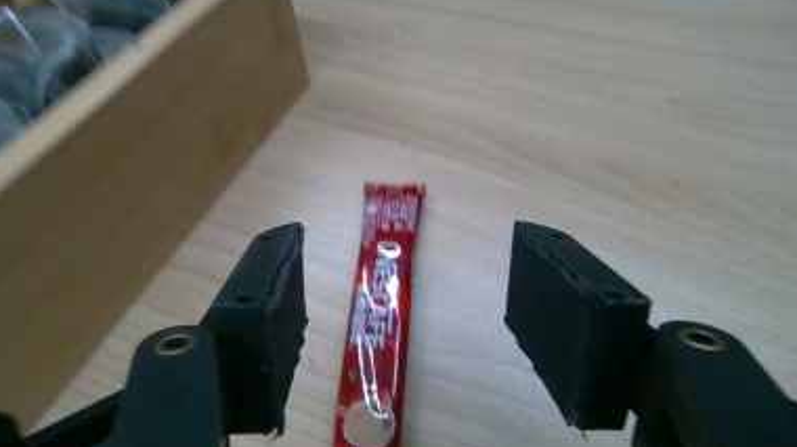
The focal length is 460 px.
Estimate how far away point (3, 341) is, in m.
0.14
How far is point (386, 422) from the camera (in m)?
0.14
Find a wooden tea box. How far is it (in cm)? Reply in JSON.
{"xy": [103, 194], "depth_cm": 15.7}
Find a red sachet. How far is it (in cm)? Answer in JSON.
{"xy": [382, 328], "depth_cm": 15.8}
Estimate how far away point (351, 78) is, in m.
0.26
